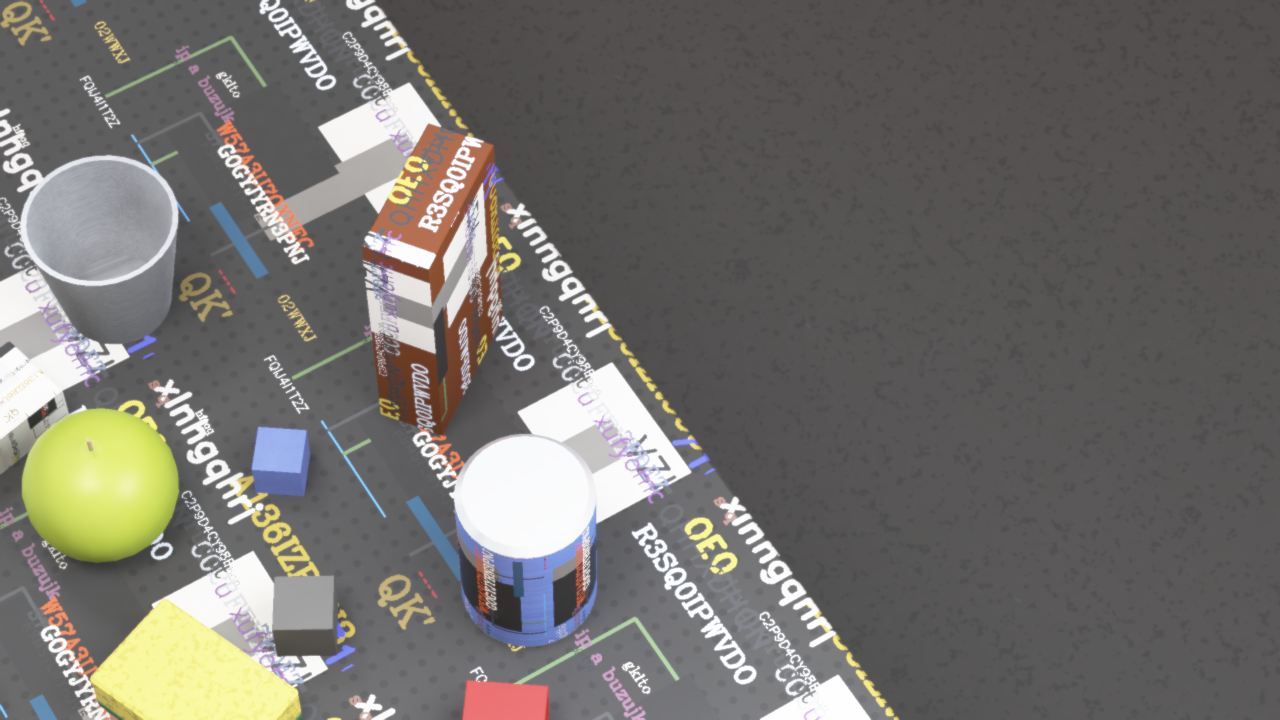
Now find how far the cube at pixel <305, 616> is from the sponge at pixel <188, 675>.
7 centimeters
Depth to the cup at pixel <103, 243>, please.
189 centimeters
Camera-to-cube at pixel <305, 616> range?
174 centimeters
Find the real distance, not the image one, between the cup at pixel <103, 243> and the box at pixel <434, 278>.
27 centimeters
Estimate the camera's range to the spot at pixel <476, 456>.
171 centimeters
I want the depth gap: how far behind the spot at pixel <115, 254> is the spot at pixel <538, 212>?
102 centimeters
